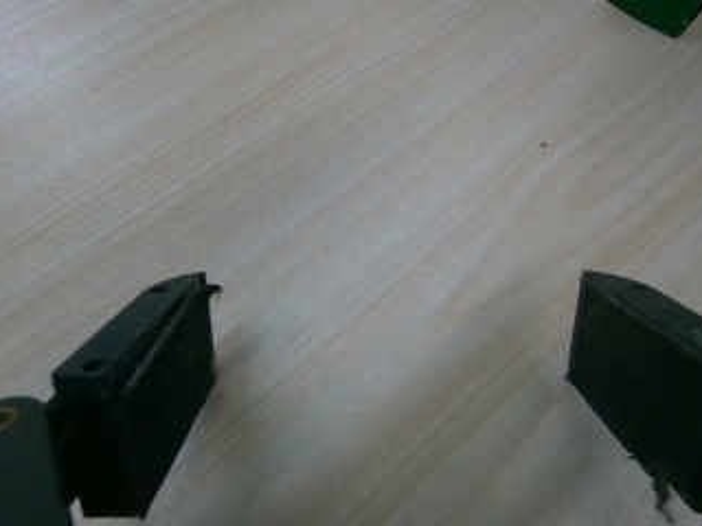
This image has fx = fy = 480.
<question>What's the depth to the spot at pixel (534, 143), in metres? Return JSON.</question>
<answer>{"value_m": 0.140}</answer>
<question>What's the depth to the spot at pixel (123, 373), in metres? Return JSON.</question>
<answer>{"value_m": 0.064}</answer>
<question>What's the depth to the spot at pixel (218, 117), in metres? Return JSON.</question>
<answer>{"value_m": 0.140}</answer>
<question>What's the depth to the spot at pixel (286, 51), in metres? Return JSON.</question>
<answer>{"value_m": 0.151}</answer>
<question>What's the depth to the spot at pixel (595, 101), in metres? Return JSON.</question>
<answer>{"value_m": 0.146}</answer>
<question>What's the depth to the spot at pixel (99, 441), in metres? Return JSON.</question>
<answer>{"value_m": 0.062}</answer>
